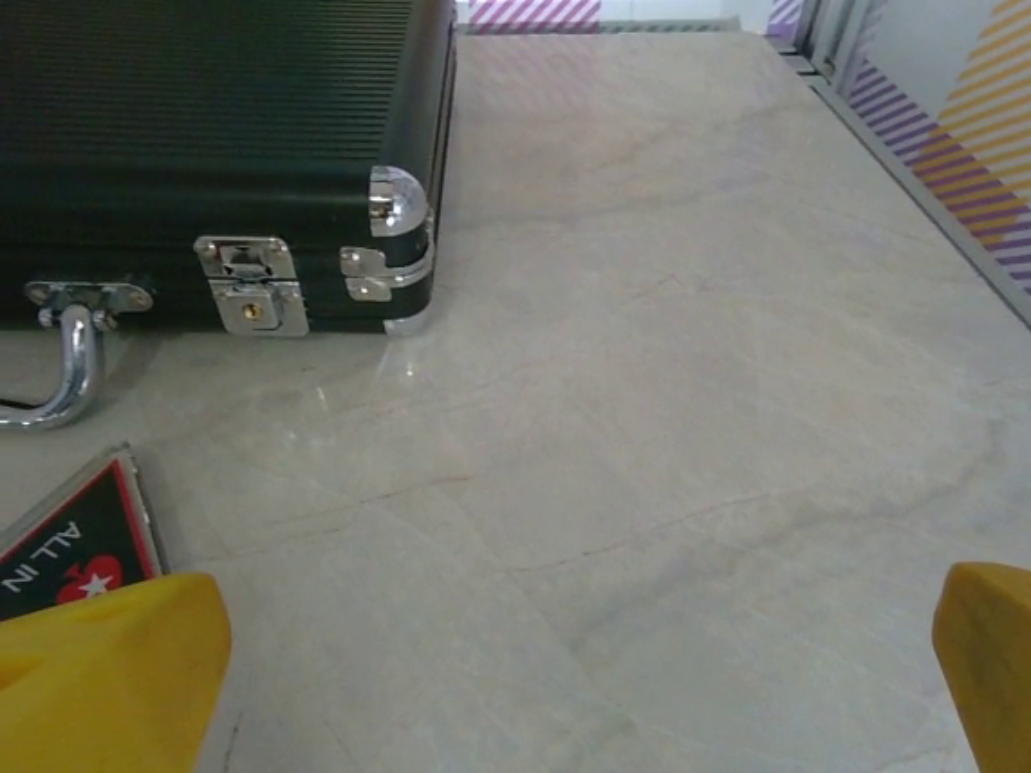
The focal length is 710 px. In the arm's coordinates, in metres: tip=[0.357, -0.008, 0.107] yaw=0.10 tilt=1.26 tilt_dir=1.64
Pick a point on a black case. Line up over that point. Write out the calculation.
Black case: pixel (199, 105)
Spot straight below the gripper: below the image
Offset right in the image ≈ -0.120 m
Offset up in the image ≈ 0.175 m
Image right, in the arm's axes = (cos(yaw), sin(yaw)) = (cos(0.10), sin(0.10)) = (0.995, 0.100)
Image up, in the arm's axes = (-sin(yaw), cos(yaw)) = (-0.100, 0.995)
Move = offset right * image right + offset up * image up = -0.120 * (0.995, 0.100) + 0.175 * (-0.100, 0.995) = (-0.137, 0.162) m
New position = tip + move = (0.357, -0.008) + (-0.137, 0.162) = (0.220, 0.154) m
Length of the move = sqrt((-0.137)^2 + 0.162^2) = 0.212 m
Already lined up (within 0.02 m)? 0.212 >= 0.02, so no
